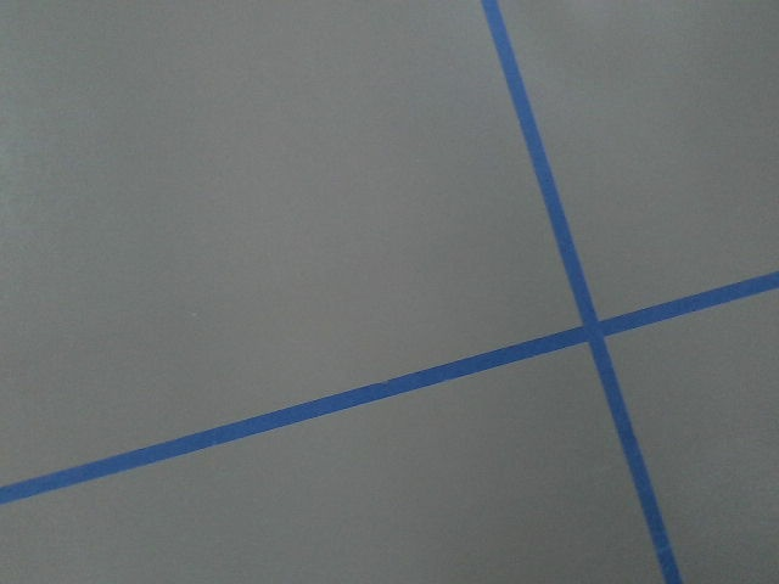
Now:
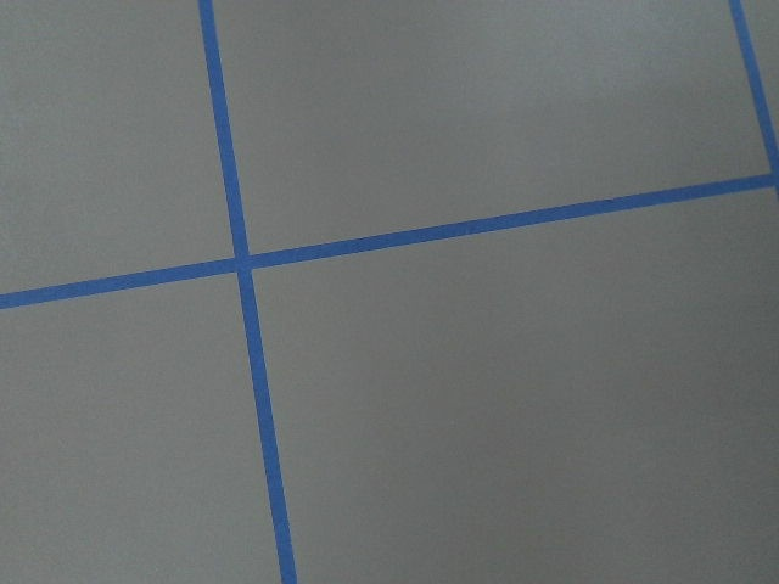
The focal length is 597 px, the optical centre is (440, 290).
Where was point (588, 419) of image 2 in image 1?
out of view
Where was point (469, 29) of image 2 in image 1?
[209, 190]
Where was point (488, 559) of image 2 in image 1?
out of view
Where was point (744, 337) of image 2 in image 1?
[556, 526]
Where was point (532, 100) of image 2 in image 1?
[288, 266]
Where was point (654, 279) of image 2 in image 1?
[443, 467]
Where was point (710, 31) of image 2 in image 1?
[500, 152]
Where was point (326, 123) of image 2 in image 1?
[50, 324]
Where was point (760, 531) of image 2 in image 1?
out of view
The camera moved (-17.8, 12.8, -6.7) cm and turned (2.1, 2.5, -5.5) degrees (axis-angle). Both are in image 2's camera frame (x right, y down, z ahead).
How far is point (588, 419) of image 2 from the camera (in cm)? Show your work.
Match in image 1: out of view, so can't triangulate
Depth: about 41.0 cm
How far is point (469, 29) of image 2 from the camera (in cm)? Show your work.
Match in image 1: (209, 190)
Lens distortion: small
With the camera's turn undone = (209, 190) rotated by (-2.1, -2.5, 5.5) degrees = (190, 188)
Disparity in x = 190 - 469 = -279 px
Pixels from centre = 190 - 440 = -250 px
Depth = (focal length * move right - pixels from centre * move ahead) / disparity = (597 * (-17.8) - (-250) * (-6.7)) / (-279) = (-10626.6 - 1675) / (-279) = -12301.6 / (-279) = 44.1 cm
